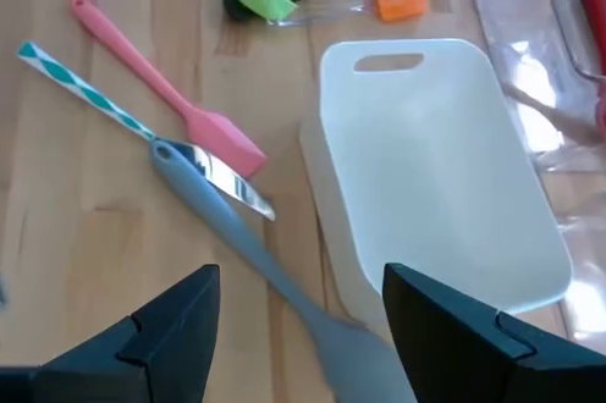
To grasp the grey spoon, the jaws have to slide right.
The lateral offset of the pink spatula at column 214, row 133 from the gripper fingertips is 0.057 metres to the left.
Only counting the approach direction, the pink spatula at column 214, row 133 is forward of the fingertip plane by 0.219 metres.
